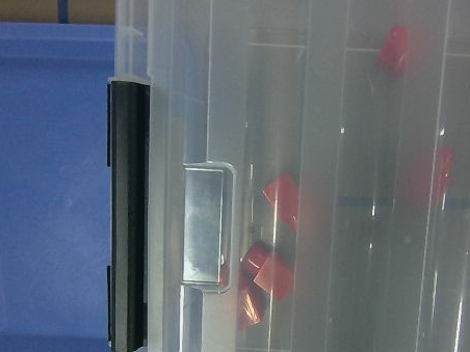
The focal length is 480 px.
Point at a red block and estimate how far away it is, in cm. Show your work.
Location: (391, 60)
Edge pixels: (380, 48), (406, 52)
Size in pixels = sqrt((406 - 380)^2 + (52 - 48)^2) = 26 px
Real size: about 1.5 cm
Distance from the camera = focal length * real size / size in pixels = 480 * 1.5 / 26 = 27.7 cm
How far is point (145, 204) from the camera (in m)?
0.311
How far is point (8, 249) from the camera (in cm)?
49.0
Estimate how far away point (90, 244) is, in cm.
48.7
